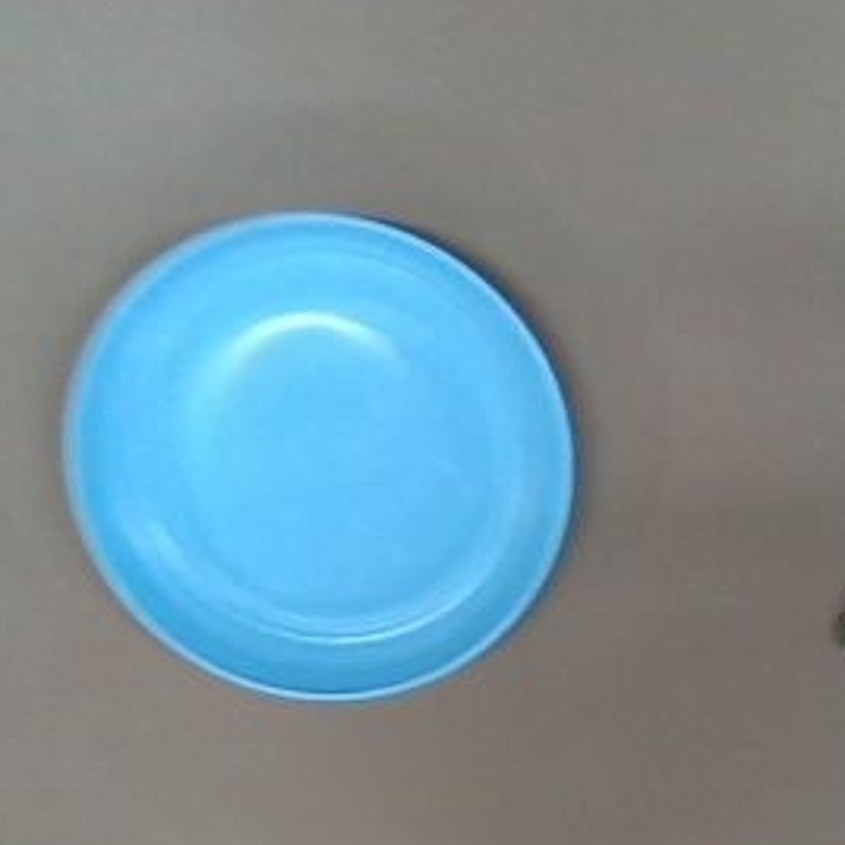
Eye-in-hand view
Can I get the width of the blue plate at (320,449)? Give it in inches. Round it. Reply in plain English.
Measured across, the blue plate at (320,449) comes to 8 in.

